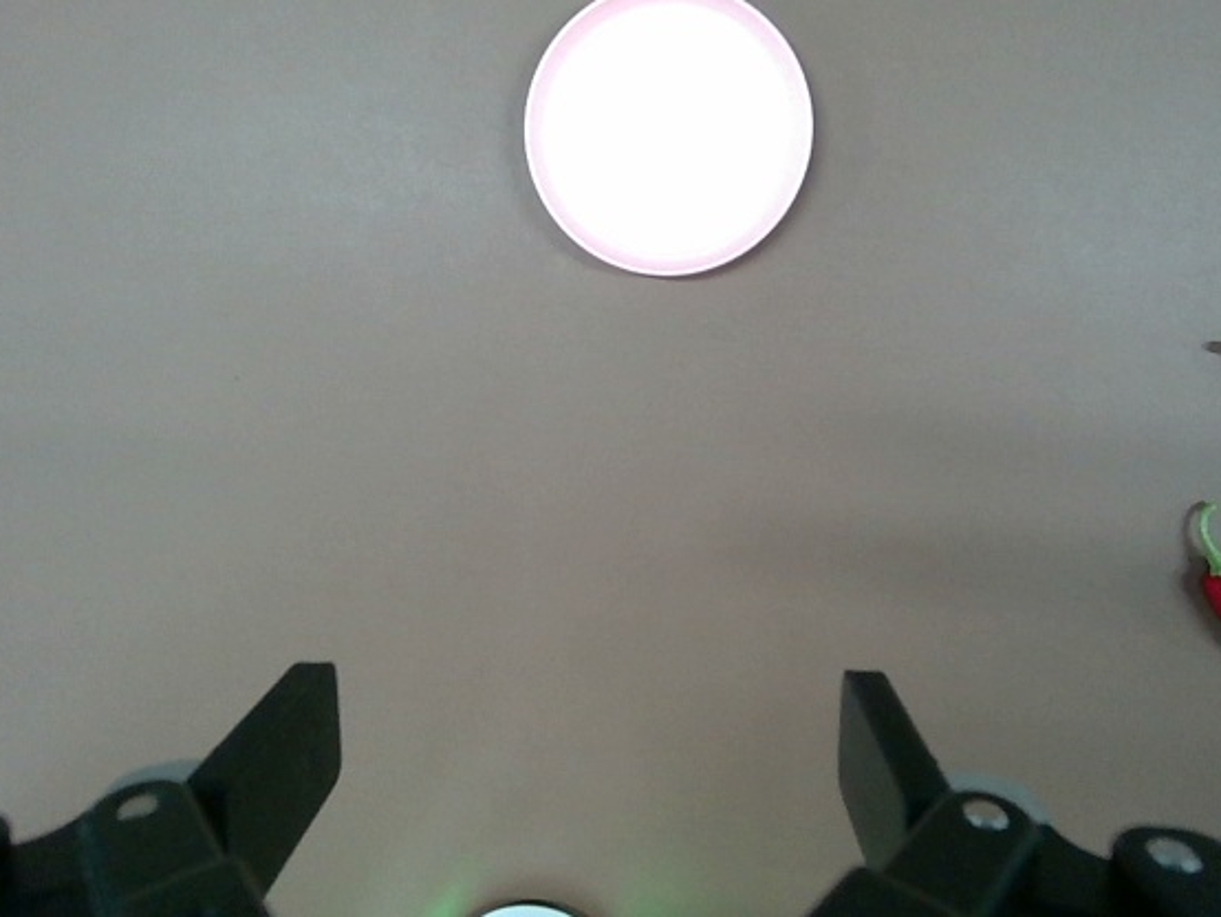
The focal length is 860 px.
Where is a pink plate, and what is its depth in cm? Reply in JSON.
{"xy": [668, 113], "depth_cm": 60.2}
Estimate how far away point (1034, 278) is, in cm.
61.3
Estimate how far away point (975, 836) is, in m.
0.101
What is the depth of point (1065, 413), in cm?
62.3
